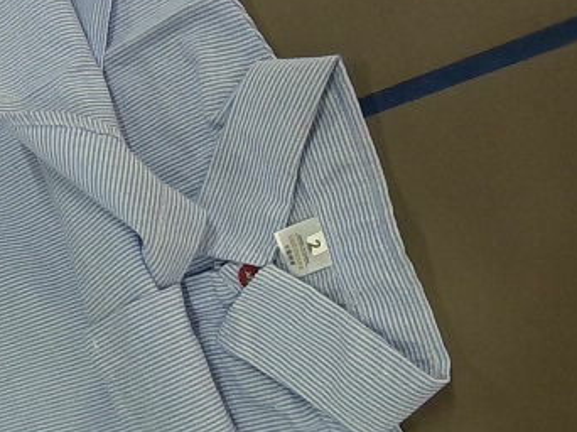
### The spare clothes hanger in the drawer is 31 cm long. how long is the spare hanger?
The spare hanger is 31 cm long.

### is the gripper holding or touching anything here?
No gripper is visible in the photo, so I can't see it holding or touching anything.

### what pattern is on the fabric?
thin blue and white stripes

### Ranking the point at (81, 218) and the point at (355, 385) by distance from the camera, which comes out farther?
The point at (81, 218)

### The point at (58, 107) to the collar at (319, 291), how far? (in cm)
18.3 centimetres

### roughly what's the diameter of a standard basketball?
about 24 cm

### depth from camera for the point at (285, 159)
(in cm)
38.8 centimetres

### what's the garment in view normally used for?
It's a shirt, worn to clothe the upper body.

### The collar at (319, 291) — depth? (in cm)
38.2 centimetres

